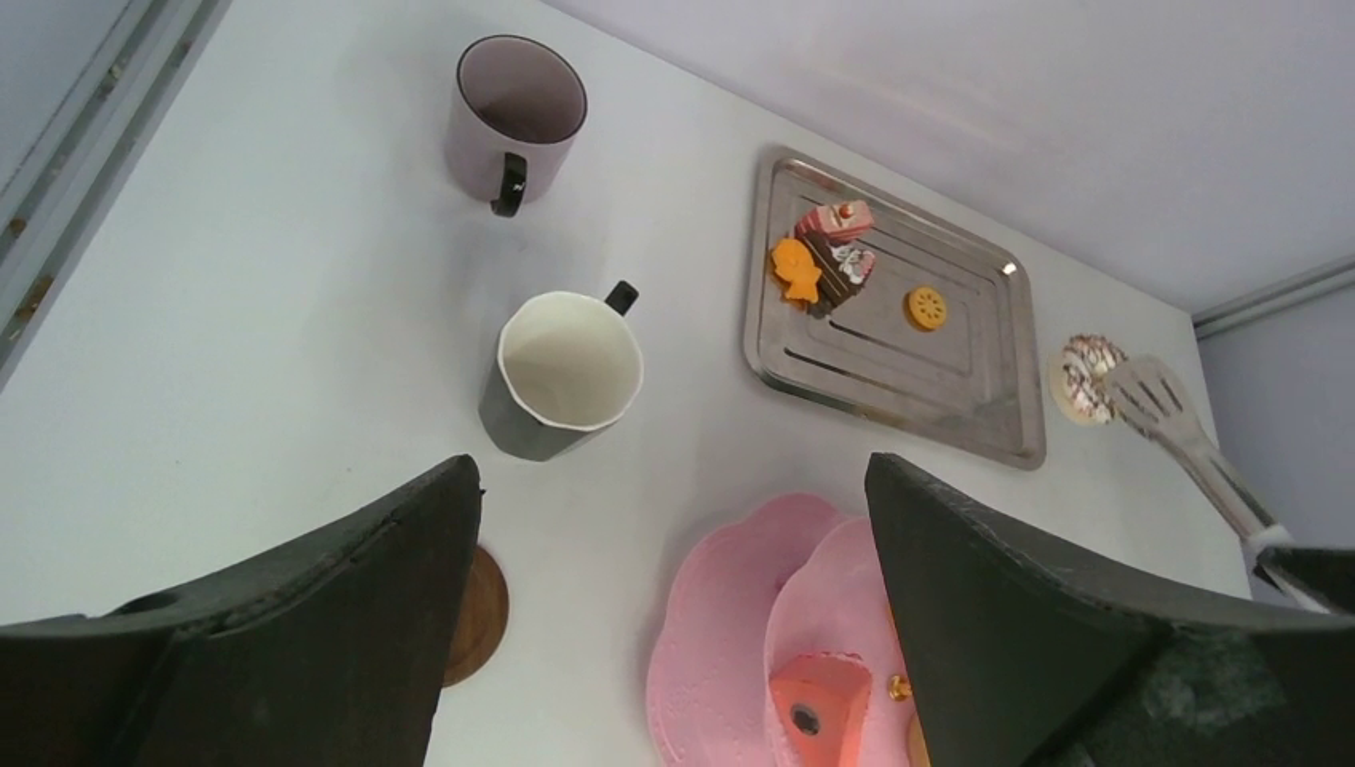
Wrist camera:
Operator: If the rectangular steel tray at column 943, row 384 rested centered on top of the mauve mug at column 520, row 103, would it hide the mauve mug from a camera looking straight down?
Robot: yes
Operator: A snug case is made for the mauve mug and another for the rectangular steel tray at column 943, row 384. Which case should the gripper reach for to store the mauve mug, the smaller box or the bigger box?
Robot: the smaller box
